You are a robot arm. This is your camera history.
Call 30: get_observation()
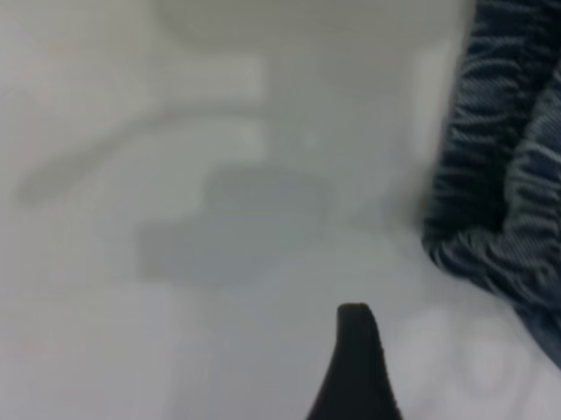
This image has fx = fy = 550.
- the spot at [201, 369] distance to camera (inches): 11.5
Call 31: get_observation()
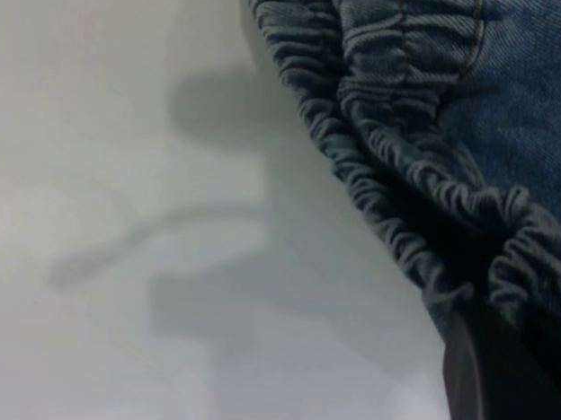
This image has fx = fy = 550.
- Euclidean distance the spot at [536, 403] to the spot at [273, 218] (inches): 6.5
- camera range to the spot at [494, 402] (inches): 3.3
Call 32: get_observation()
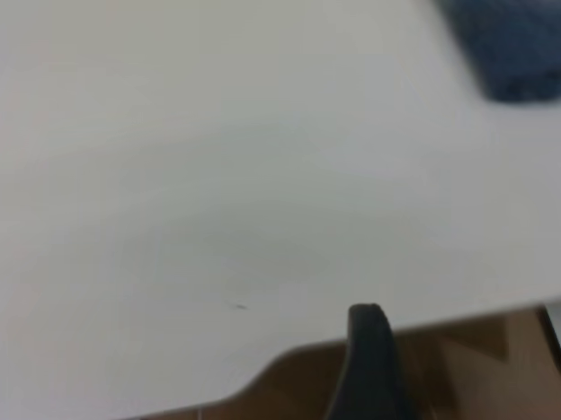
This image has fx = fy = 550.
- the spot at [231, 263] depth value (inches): 15.6
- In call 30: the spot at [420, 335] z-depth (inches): 11.5
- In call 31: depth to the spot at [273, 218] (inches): 9.5
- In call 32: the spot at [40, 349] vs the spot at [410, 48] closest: spot at [40, 349]
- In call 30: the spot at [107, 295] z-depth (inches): 11.2
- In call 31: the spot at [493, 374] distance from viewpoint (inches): 3.6
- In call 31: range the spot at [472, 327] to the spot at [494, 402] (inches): 1.0
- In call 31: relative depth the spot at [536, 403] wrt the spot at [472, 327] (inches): -1.0
